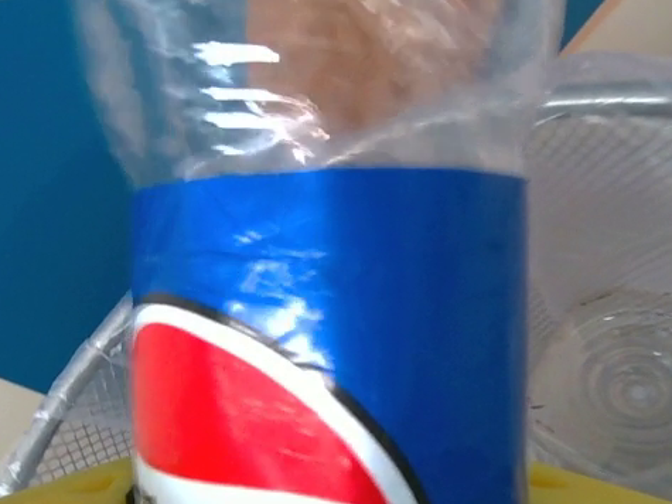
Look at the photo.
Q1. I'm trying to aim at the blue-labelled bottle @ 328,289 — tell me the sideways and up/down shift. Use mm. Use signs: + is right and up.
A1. [1, 46]

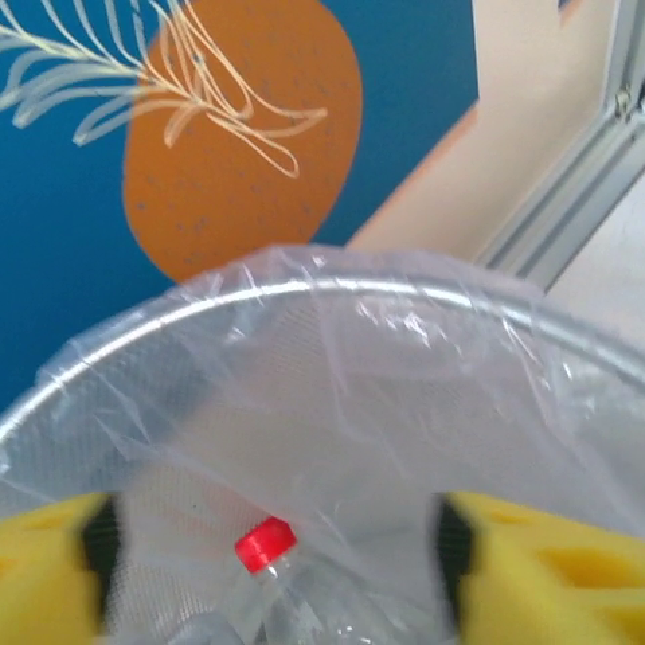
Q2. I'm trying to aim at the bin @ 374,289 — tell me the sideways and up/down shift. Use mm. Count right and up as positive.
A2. [29, 14]

